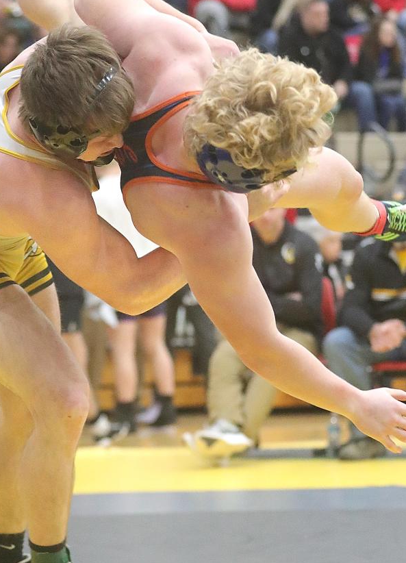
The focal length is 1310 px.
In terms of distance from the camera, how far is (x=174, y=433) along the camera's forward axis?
24.9 feet

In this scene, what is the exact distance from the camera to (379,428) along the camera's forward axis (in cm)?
271

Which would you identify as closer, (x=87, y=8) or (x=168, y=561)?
(x=87, y=8)

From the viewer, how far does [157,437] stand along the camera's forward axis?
293 inches

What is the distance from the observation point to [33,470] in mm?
3047

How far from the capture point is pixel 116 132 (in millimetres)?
2742

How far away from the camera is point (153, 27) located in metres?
2.89

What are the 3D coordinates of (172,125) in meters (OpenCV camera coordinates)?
(-0.06, -0.32, 2.73)

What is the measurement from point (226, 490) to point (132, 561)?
150 cm

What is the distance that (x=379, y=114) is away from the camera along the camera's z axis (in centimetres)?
1014

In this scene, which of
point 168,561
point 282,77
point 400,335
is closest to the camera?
point 282,77

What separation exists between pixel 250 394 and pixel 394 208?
3035 millimetres

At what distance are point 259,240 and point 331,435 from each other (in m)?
1.13

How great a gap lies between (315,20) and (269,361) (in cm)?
717

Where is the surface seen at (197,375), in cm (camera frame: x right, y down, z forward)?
(-4, 60, 842)

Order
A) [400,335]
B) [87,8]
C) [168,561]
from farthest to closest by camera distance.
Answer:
[400,335], [168,561], [87,8]

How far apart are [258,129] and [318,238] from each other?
18.9 feet

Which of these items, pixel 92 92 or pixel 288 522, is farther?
pixel 288 522

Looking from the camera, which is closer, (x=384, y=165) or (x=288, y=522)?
(x=288, y=522)

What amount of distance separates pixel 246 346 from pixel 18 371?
56 cm

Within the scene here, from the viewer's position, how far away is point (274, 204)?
312cm

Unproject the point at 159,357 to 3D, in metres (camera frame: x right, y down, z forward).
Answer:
(-0.25, 0.44, 7.56)

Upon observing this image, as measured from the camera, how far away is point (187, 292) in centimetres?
834
